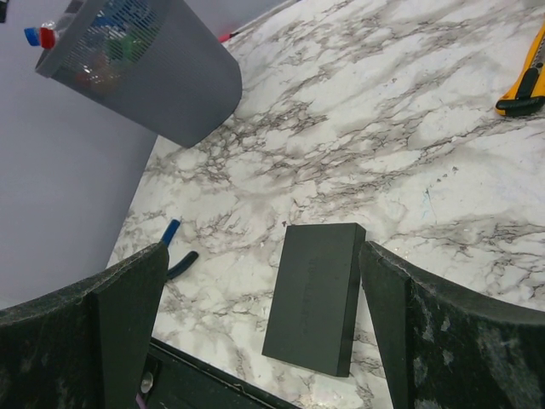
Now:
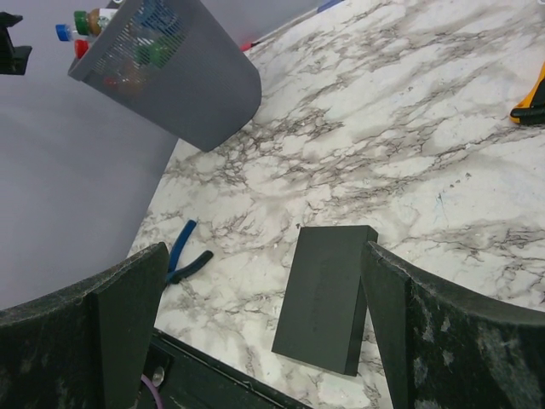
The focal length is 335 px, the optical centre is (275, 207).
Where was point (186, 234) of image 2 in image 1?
[170, 234]
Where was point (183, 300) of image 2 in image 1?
[169, 302]
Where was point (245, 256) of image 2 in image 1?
[232, 256]
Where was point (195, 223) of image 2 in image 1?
[179, 223]
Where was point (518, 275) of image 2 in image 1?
[507, 270]
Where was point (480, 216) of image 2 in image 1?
[468, 211]
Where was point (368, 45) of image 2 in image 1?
[350, 35]
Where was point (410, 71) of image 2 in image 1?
[394, 61]
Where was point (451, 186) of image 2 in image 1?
[438, 180]
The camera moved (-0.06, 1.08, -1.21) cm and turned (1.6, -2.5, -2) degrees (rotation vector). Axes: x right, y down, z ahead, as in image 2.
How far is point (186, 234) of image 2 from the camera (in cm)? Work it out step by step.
In image 1: (170, 234)
Lens distortion: small
Without the rotation = (170, 234) rotated by (-1.6, 2.5, 2) degrees = (185, 240)
Shift in y = 240 - 234 = 6 px, too small to triangulate
Depth by eye ≈ 66.0 cm
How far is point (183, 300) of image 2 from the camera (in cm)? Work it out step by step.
In image 1: (169, 302)
Lens distortion: small
Without the rotation = (169, 302) rotated by (-1.6, 2.5, 2) degrees = (181, 307)
Shift in y = 307 - 300 = 7 px, too small to triangulate
Depth by eye ≈ 58.5 cm
